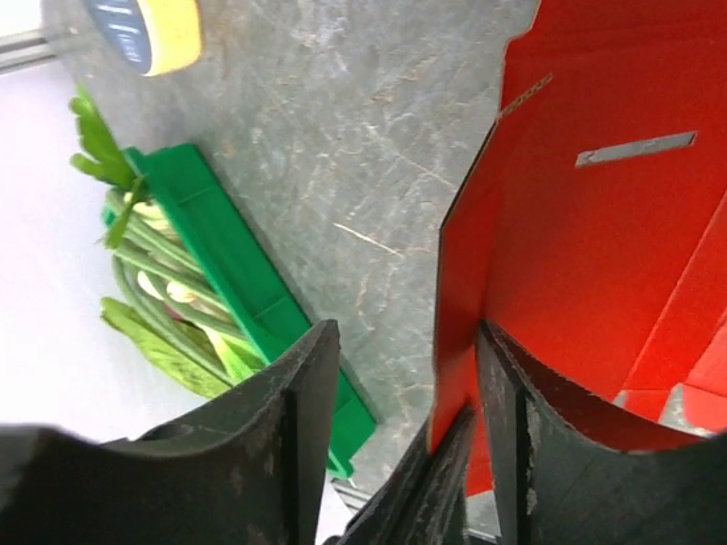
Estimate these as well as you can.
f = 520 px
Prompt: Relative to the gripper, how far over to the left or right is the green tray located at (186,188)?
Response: 7.8 inches to the left

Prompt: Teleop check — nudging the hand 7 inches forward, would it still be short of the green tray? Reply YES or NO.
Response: YES

